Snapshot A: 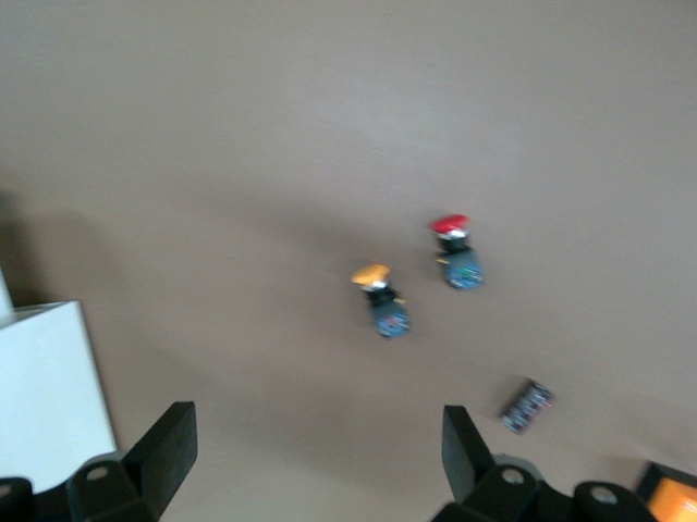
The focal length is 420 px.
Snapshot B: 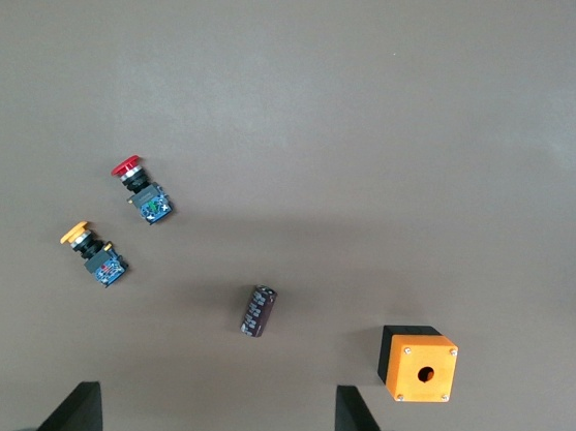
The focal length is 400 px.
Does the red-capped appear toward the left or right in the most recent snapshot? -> left
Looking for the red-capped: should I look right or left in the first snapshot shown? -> right
